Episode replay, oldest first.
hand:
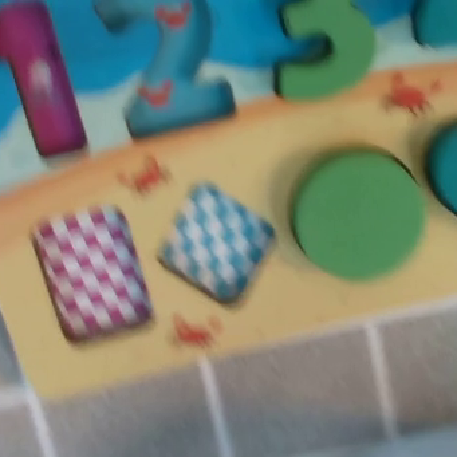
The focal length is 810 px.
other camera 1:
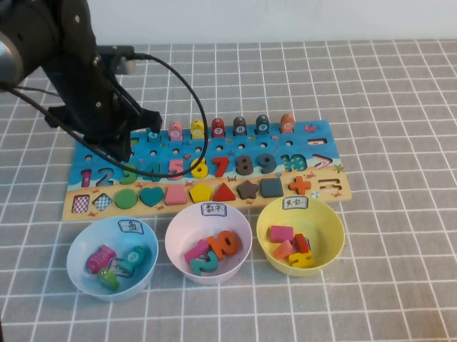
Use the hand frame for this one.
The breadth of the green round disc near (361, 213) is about 3 cm.
